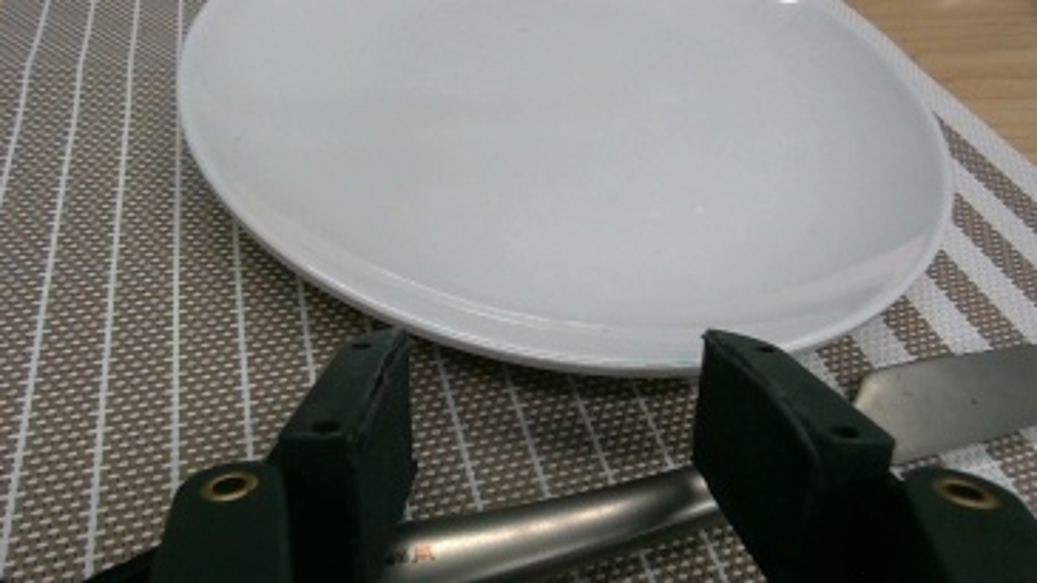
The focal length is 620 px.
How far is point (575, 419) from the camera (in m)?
0.12
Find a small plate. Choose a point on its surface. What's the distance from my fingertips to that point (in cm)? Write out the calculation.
Where the fingertips would meet: pixel (552, 379), depth ≈ 11.2 cm
Small plate: pixel (561, 157), depth ≈ 16.5 cm
Forward = object depth - fingertip depth = 16.5 - 11.2 = 5.3 cm
Right of the fingertips ≈ 0.7 cm
Down from the fingertips ≈ -5.6 cm
Straight-line distance = sqrt(forward^2 + right^2 + down^2) = sqrt(5.3^2 + 0.7^2 + (-5.6)^2) = 7.7 cm
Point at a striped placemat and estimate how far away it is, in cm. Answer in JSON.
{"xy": [63, 285], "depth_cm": 13.0}
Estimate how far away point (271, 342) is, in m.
0.13
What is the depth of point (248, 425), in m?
0.12
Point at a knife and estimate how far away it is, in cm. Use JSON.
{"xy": [686, 493], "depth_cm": 10.9}
